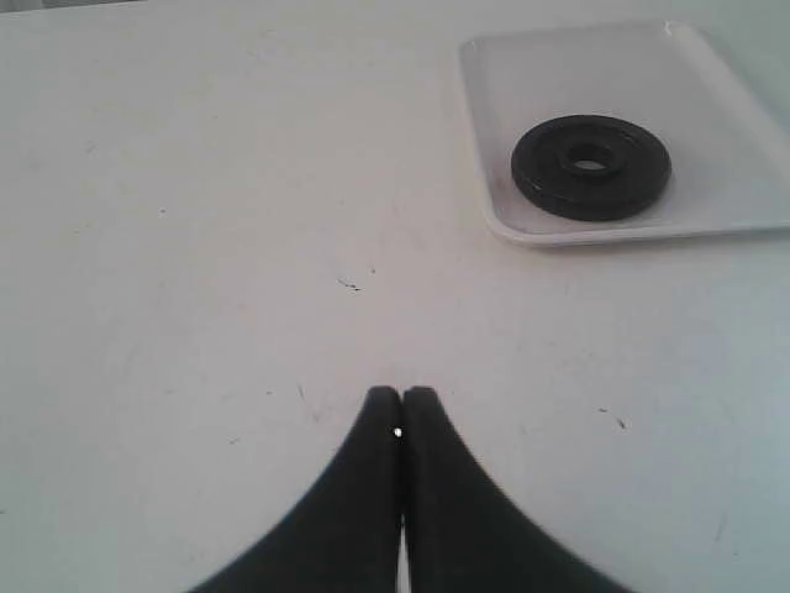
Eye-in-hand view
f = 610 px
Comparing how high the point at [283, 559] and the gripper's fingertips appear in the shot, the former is lower.
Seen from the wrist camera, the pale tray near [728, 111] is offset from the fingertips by 23 cm right.
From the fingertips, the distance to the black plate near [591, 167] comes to 30 cm.
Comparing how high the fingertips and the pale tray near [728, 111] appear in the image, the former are lower.
